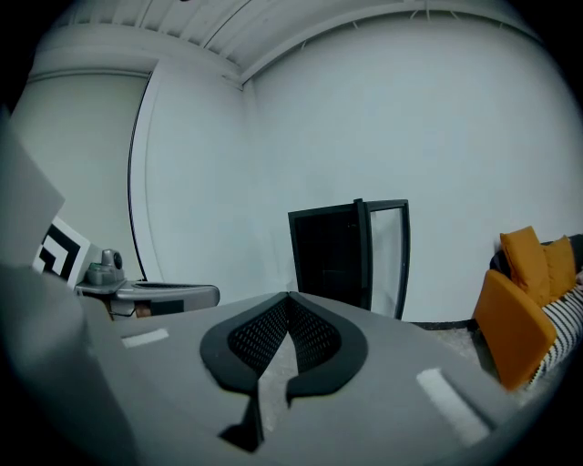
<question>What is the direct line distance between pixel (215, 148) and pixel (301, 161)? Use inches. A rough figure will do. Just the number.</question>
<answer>29</answer>
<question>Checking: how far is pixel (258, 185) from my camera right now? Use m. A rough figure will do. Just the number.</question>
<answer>1.27</answer>
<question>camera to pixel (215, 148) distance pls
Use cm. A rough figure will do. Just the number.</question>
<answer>98</answer>
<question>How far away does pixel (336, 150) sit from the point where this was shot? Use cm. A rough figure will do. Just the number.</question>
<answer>86</answer>
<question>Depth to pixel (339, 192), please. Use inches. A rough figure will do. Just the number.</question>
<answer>36</answer>
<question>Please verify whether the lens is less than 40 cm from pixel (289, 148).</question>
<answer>Nope</answer>
